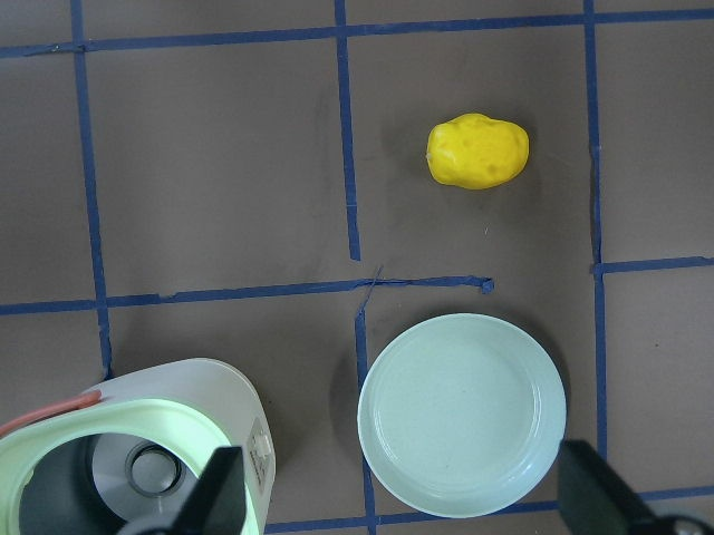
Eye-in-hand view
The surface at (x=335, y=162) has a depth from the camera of 493 millimeters.
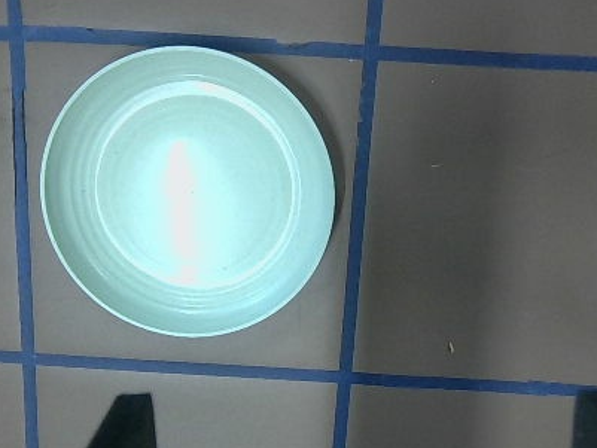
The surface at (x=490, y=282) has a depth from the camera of 496 millimeters.
